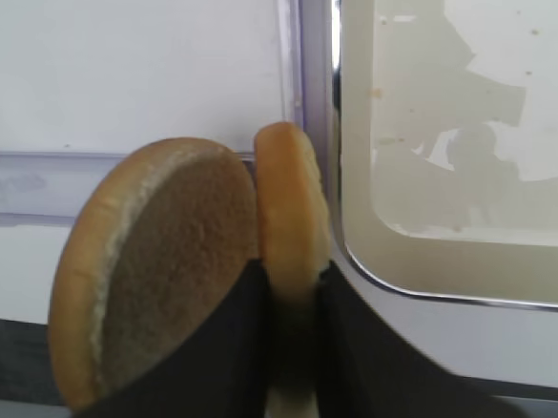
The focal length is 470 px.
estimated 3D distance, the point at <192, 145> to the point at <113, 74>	2.5 inches.
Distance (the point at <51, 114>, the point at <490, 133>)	6.7 inches.
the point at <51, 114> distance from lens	7.7 inches.
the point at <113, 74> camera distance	7.1 inches.
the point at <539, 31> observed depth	5.5 inches.
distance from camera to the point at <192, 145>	5.5 inches.
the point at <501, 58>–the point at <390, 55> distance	1.4 inches.
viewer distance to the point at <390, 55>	6.0 inches.
